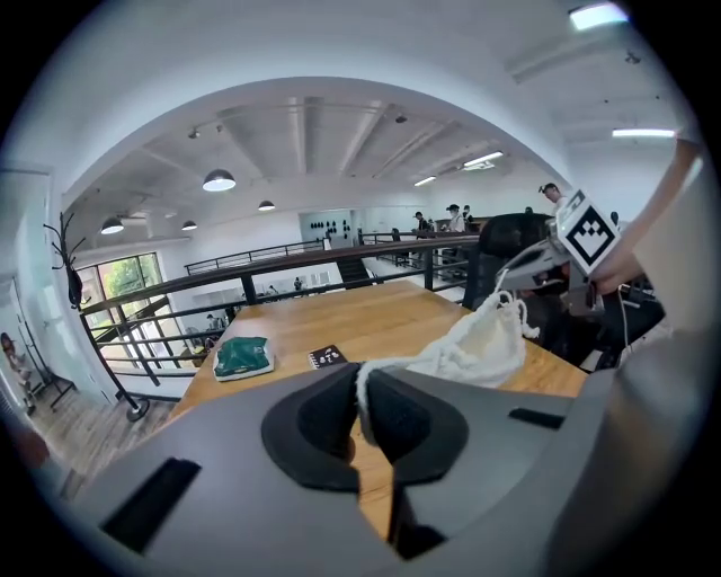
Of the surface at (380,250) and the surface at (247,161), which one is farther from the camera?
A) the surface at (247,161) B) the surface at (380,250)
Answer:
A) the surface at (247,161)
What distance is the surface at (425,313) from the camera at?
A) 96 centimetres B) 64 centimetres
Answer:
B) 64 centimetres
How far is the surface at (487,213) from where the picture was taken?
A) 222 centimetres B) 458 centimetres
Answer:
B) 458 centimetres
How far into the scene is the surface at (283,169), counting from the camera?
A) 704 centimetres B) 482 centimetres
Answer:
B) 482 centimetres
What's the distance from my viewpoint to the surface at (257,177)?
A) 472 centimetres B) 797 centimetres C) 1348 centimetres D) 279 centimetres
Answer:
A) 472 centimetres
Find the depth of the surface at (483,216).
A) 473 centimetres B) 960 centimetres
Answer:
A) 473 centimetres
